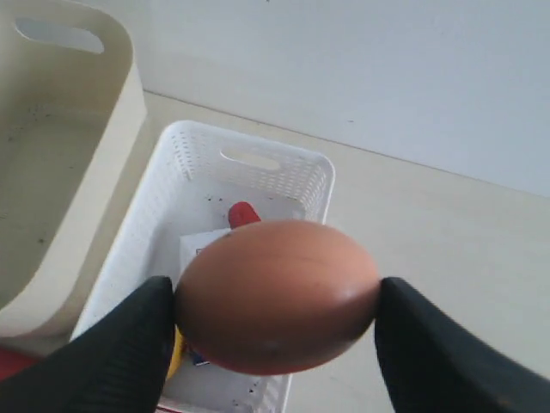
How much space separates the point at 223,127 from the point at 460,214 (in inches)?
10.26

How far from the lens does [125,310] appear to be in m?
0.095

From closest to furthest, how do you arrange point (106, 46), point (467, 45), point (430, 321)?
point (430, 321) → point (467, 45) → point (106, 46)

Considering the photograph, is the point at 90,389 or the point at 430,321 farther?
the point at 430,321

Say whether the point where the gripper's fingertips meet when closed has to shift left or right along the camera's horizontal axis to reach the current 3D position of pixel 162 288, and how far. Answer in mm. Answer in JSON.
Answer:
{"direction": "left", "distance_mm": 29}

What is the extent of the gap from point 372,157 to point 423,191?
0.207ft

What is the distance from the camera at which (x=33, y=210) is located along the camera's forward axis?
1.311 ft

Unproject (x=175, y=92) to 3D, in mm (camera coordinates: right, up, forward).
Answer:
(-105, 104, 456)

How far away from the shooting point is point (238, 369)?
11.2 centimetres

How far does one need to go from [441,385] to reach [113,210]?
0.315 meters

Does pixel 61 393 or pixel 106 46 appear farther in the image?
pixel 106 46

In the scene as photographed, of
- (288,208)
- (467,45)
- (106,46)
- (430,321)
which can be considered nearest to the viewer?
(430,321)

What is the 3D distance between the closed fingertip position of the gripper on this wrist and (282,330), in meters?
0.015

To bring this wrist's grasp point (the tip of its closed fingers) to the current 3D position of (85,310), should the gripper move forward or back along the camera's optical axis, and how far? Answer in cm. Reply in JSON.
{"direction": "forward", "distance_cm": 16.8}

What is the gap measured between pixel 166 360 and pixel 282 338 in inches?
1.21

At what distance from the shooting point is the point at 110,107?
431 mm

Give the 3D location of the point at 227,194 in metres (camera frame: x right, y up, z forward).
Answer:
(-0.046, -0.005, 0.420)

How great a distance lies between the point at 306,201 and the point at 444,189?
0.151m

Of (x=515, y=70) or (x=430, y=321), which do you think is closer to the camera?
(x=430, y=321)

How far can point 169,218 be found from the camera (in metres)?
0.403

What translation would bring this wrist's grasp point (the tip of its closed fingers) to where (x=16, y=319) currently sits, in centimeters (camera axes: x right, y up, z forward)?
(-15.7, -4.5, 13.9)

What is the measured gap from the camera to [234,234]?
0.120 m

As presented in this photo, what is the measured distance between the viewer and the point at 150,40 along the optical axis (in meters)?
0.391

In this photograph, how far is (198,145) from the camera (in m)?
0.378

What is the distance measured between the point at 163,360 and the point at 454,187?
0.404 metres

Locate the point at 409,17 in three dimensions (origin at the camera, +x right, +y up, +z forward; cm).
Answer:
(9.1, 11.5, 28.7)

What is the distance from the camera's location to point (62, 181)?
1.356 feet
